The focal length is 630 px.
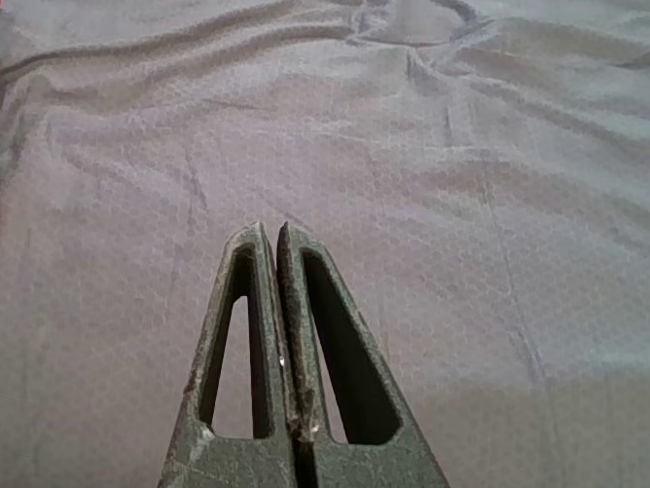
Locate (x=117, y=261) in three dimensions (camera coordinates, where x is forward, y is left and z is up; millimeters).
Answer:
(366, 126, -10)

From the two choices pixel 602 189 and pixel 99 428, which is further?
pixel 602 189

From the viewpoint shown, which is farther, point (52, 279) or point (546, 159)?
point (546, 159)

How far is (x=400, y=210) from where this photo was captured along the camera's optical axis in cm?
42.0

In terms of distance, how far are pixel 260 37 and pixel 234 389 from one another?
1.018 feet

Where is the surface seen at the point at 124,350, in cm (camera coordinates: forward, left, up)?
(33.2, 11.1, -5.8)

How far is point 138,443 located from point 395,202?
221mm

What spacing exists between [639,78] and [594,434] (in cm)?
31.3

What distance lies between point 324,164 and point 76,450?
241 mm

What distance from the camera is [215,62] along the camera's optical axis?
49.0 cm

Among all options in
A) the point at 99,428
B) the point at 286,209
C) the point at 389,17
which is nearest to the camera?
the point at 99,428

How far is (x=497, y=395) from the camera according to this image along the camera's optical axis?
35.9cm

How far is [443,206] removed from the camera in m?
0.427

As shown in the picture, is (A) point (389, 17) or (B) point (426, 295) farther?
(A) point (389, 17)

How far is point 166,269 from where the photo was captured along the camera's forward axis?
0.368 m

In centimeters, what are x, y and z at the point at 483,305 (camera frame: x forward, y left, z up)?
(39.0, -9.1, -3.6)

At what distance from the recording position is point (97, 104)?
17.52 inches

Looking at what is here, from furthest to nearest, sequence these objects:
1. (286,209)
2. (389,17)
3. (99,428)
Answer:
(389,17)
(286,209)
(99,428)

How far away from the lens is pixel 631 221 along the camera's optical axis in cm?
44.4

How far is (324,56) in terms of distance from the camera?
1.674 feet

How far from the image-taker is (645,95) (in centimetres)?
52.7

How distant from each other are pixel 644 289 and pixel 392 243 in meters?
0.151

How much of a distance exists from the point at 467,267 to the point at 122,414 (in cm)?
22.3
